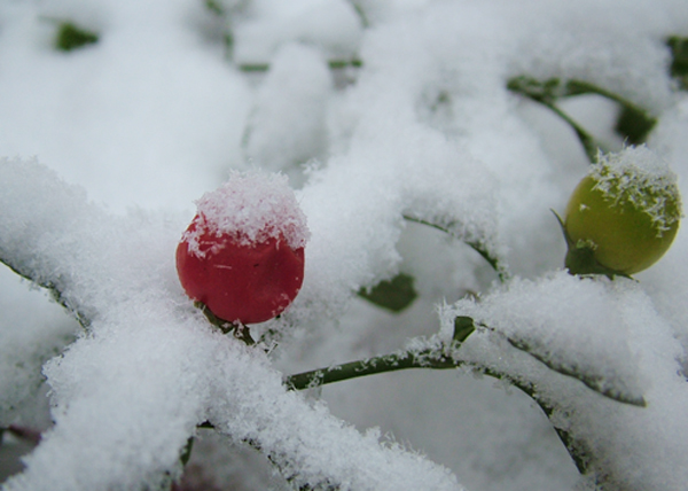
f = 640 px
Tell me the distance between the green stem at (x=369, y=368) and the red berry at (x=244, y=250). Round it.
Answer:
Approximately 2 centimeters.
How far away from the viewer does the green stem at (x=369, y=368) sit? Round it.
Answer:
Roughly 6 centimeters.
